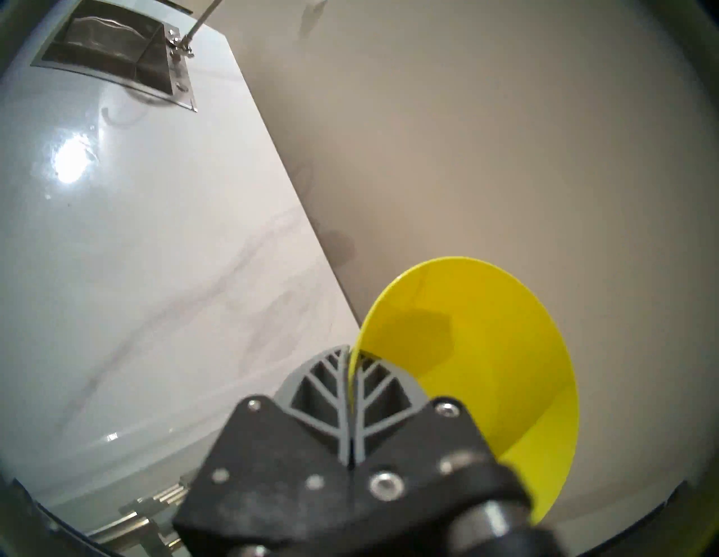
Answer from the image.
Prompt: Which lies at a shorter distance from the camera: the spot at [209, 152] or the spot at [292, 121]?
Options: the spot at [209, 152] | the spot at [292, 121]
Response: the spot at [209, 152]

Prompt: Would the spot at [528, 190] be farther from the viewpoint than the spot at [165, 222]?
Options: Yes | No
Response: Yes

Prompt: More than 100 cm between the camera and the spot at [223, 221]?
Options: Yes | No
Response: No

